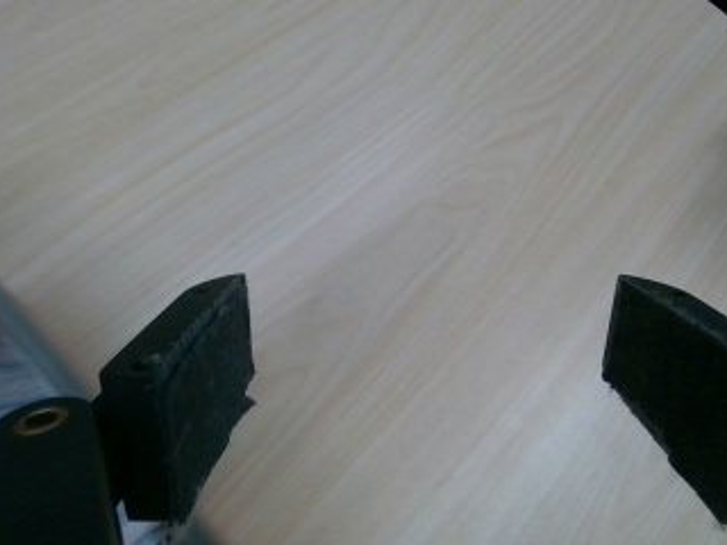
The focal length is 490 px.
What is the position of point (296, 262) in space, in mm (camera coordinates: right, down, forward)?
(-36, -5, 267)

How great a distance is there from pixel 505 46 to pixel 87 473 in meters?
0.377

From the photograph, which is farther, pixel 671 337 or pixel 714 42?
pixel 714 42

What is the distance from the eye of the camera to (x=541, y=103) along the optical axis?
339 mm

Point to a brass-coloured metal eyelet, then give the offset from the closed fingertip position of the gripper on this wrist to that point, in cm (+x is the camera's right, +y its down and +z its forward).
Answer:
(44, 421), offset (-5.6, 1.2, -4.7)

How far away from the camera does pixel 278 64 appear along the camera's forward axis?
0.312 metres

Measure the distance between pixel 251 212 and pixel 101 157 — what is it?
0.279 feet

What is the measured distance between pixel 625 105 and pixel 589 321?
0.177 meters

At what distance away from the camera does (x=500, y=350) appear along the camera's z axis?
0.874 ft

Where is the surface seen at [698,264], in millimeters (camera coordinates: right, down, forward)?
(218, -5, 309)

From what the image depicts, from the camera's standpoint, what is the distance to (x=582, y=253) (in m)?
0.298

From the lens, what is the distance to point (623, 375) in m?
0.089

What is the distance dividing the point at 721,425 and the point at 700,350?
0.035 ft

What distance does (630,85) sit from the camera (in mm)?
360

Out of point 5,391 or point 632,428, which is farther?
point 632,428

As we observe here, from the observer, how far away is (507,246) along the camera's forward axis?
291 mm

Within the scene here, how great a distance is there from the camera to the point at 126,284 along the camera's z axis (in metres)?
0.250

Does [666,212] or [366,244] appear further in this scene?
[666,212]
